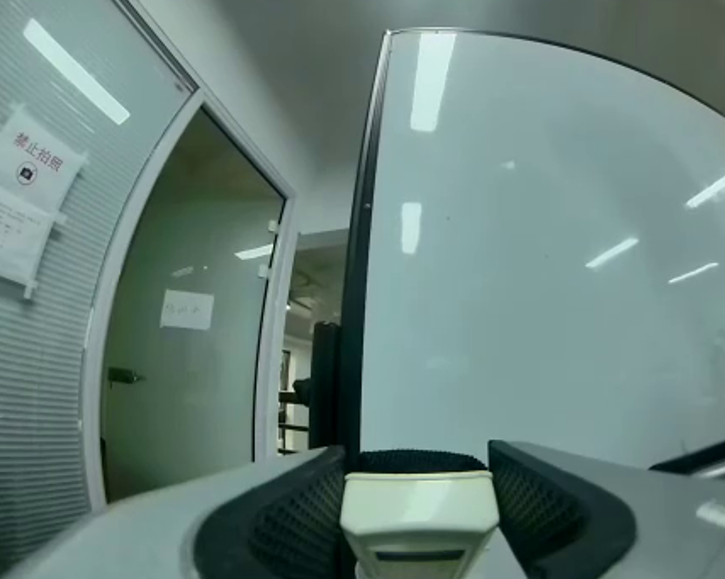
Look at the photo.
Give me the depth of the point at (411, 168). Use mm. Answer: Roughly 257 mm.
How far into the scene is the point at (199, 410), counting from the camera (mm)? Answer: Roughly 1177 mm.
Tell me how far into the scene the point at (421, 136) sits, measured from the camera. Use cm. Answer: Roughly 27.1 cm.
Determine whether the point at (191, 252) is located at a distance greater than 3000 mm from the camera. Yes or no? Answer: No.
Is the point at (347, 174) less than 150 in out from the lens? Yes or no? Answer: Yes.
